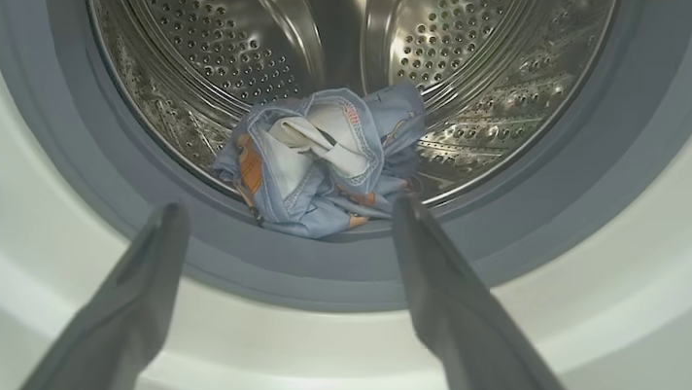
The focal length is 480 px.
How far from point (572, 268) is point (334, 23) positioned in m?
0.373

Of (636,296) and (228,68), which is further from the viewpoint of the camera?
(228,68)

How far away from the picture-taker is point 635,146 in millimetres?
243

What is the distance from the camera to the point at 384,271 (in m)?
0.301

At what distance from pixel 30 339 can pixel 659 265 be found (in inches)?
14.82

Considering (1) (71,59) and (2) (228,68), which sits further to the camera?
(2) (228,68)

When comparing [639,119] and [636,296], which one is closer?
[639,119]

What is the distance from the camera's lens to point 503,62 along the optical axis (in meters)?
0.550

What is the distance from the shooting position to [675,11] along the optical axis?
21.4 cm

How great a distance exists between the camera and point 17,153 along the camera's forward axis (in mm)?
216

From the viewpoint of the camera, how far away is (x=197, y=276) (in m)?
0.273

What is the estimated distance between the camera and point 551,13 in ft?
1.664

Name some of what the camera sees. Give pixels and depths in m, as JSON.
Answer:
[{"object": "grey gasket", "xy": [29, 108], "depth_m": 0.201}]

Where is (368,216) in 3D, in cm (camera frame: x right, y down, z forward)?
(1.7, 1.5, 34.5)

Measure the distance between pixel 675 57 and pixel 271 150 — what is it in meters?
0.220

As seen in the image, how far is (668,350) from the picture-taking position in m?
0.319

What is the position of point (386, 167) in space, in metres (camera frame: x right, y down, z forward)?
(0.029, -0.020, 0.345)

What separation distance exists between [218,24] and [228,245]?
1.184 feet
